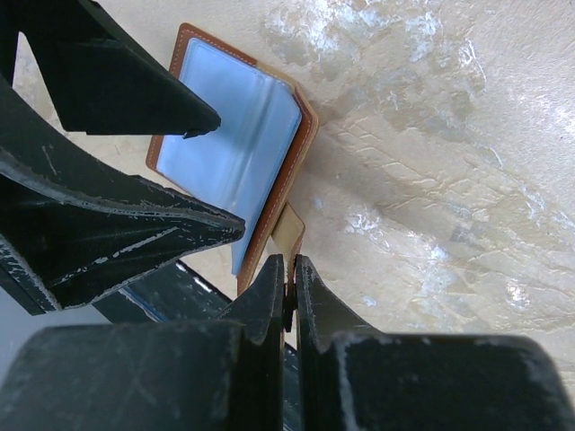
deeper of the surface at [204, 181] and the surface at [469, 91] = surface at [204, 181]
the surface at [293, 29] z distance from camera (cm) = 19.6
distance camera to the surface at [106, 338] (cm) = 3.3
the surface at [204, 181] distance from the surface at [106, 338] (cm) = 21.5
the surface at [190, 299] z distance from camera (cm) = 28.9
3D distance between the surface at [288, 244] and the surface at [469, 91] (cm) = 11.4
